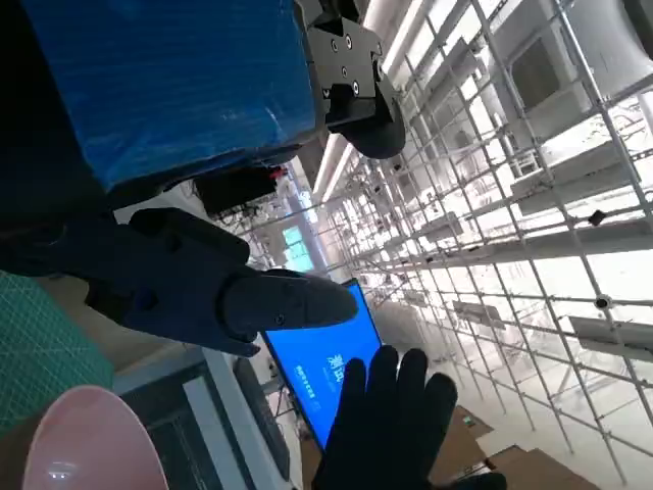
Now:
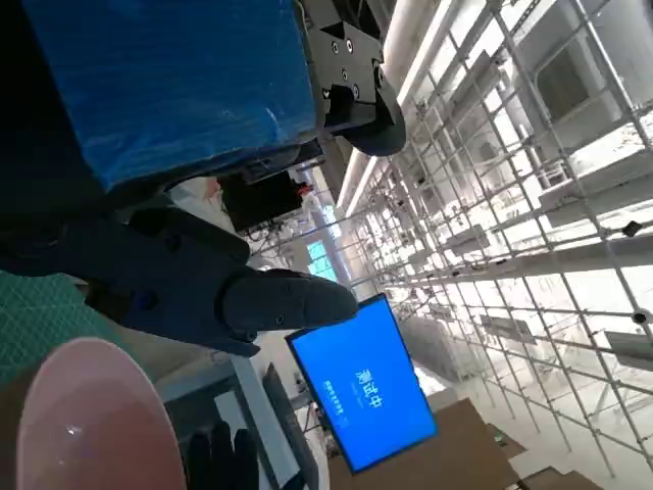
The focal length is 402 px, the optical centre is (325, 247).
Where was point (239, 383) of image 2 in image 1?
[208, 369]
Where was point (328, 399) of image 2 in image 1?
[299, 384]
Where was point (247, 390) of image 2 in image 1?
[217, 376]
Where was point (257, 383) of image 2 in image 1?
[228, 369]
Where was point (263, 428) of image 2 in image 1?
[234, 415]
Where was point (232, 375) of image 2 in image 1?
[201, 361]
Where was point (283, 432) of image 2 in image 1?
[254, 419]
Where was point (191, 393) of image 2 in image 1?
[159, 380]
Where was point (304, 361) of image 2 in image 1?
[276, 347]
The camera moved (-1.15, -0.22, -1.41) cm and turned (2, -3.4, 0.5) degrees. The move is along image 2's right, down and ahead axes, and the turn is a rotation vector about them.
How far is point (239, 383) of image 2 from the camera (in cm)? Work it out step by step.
In image 1: (208, 369)
Lens distortion: small
With the camera's turn undone = (208, 369) rotated by (-2, 3.4, -0.5) degrees = (233, 383)
Parallax in x = 233 − 239 = -6 px, too small to triangulate
Depth ≈ 110.1 cm
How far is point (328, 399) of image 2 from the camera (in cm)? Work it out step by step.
In image 1: (299, 384)
Lens distortion: small
With the camera's turn undone = (299, 384) rotated by (-2, 3.4, -0.5) degrees = (324, 400)
Parallax in x = 324 − 328 = -4 px, too small to triangulate
Depth ≈ 122.6 cm
